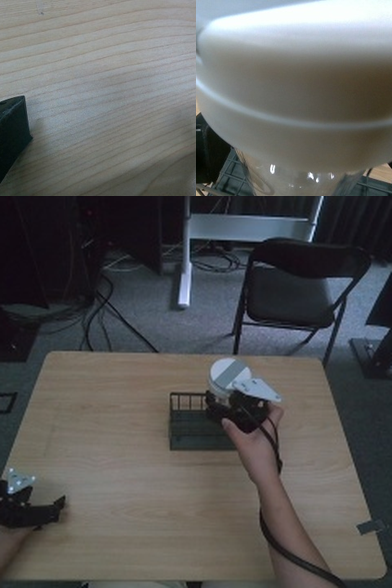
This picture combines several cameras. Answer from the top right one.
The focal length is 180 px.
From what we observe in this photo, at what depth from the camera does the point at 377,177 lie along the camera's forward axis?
253 millimetres

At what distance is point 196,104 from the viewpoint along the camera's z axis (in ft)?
1.21

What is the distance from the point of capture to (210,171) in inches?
2.80

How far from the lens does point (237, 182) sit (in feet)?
0.65

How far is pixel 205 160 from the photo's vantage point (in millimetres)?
69

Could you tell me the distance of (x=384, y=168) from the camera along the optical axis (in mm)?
264

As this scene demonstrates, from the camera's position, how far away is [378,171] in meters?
0.26

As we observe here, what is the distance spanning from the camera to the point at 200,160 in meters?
0.07
